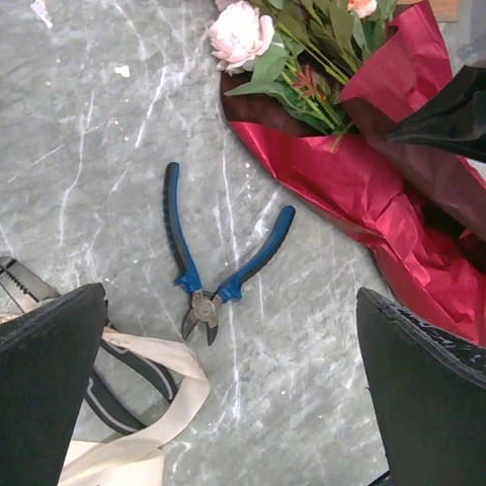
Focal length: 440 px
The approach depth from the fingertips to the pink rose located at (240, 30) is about 11.6 inches.
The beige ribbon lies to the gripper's left.
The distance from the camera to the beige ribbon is 13.1 inches.
